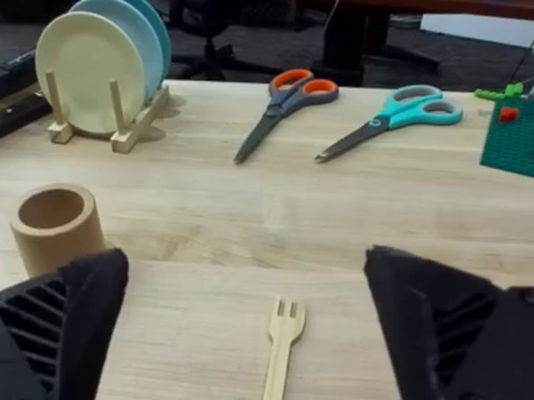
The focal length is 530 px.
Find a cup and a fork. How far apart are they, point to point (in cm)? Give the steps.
Cup: pixel (58, 228), depth ≈ 34.7 cm
Fork: pixel (279, 371), depth ≈ 32.7 cm
Gap across the image ≈ 16.9 cm
Depth gap = 34.7 - 32.7 = 2.0 cm
Distance = √(gap across the image² + depth gap²) = √(16.9² + 2.0²) = 17.0 cm
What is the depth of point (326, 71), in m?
1.468
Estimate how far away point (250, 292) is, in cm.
38.2
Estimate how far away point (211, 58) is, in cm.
239.4
